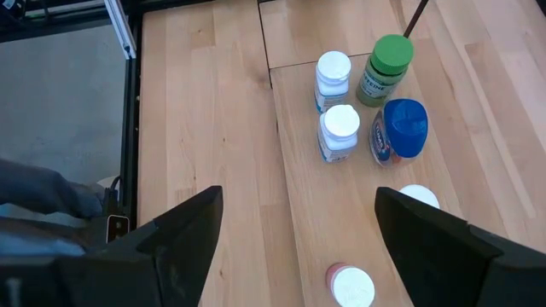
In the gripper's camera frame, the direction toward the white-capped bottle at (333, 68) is up.
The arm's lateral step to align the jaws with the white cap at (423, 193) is 151mm to the right.
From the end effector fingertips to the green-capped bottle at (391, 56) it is 273mm.
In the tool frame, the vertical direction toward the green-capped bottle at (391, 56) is up.
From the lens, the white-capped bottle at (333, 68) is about 329mm away.
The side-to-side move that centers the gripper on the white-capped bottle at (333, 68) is 62mm to the right.
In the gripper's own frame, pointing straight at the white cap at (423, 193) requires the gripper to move down.
